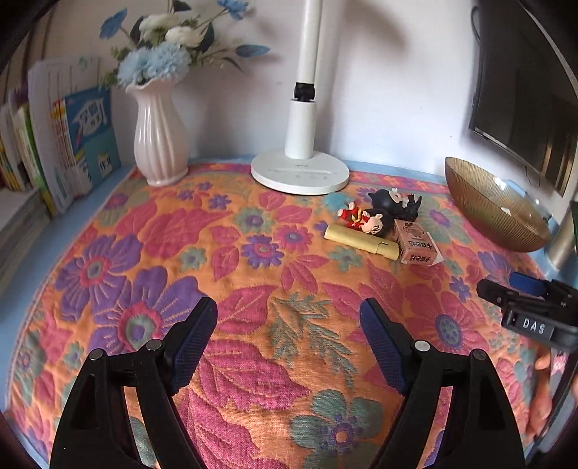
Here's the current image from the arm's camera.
[INFO] white lamp (x, y): column 301, row 170
[INFO] measured depth of the point at column 267, row 56: 11.9 inches
[INFO] far object the point at column 292, row 313 vs the point at column 276, row 232: The point at column 276, row 232
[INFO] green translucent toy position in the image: Not in view
